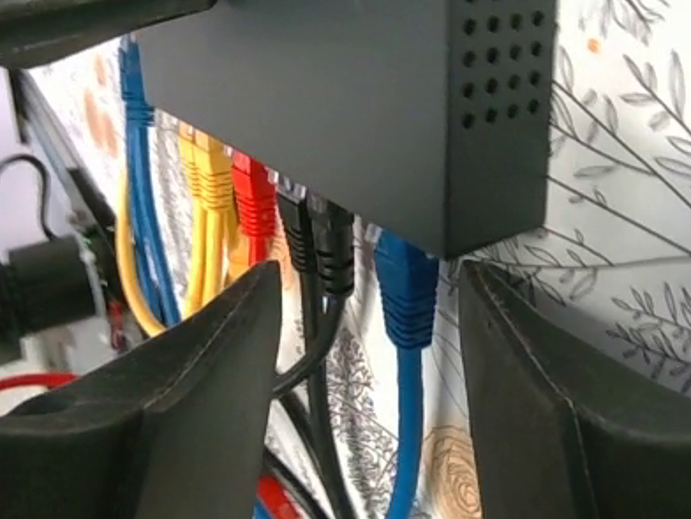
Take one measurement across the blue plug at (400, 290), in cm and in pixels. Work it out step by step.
Real size ≈ 1.3 cm
Edges: (379, 290), (436, 290)
Size in the image = 436 − 379 = 57 px
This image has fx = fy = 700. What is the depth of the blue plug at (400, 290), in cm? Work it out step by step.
Depth = focal length × real size ÷ size in the image = 700 × 1.3 ÷ 57 = 16.0 cm
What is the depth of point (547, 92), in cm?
12.1
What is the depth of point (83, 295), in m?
0.463
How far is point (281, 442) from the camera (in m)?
0.280
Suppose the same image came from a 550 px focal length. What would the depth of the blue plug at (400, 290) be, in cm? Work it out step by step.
Depth = focal length × real size ÷ size in the image = 550 × 1.3 ÷ 57 = 12.5 cm
